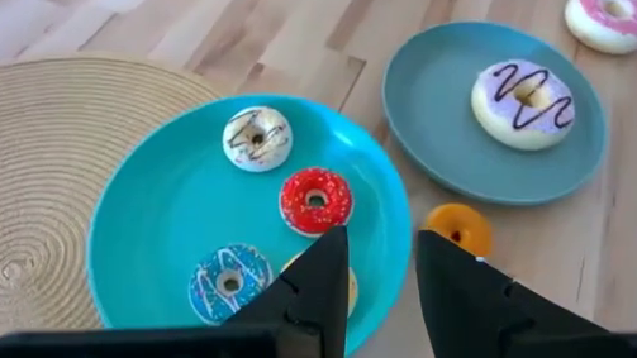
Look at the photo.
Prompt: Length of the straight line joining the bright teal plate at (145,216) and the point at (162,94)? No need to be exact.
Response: Approximately 11 centimetres.

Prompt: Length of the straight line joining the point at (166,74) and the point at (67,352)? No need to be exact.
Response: Approximately 35 centimetres.

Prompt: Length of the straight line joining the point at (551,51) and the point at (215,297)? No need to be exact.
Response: Approximately 35 centimetres.

